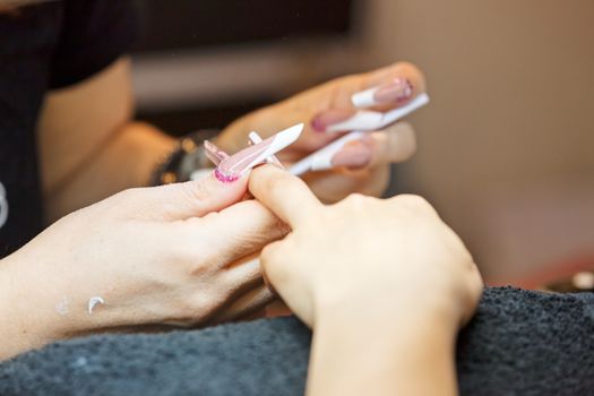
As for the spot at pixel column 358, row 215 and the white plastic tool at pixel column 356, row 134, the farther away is the white plastic tool at pixel column 356, row 134.
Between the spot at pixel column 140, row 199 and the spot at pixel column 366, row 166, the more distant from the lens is the spot at pixel column 366, row 166.
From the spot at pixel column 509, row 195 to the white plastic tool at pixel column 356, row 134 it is 34.4cm.
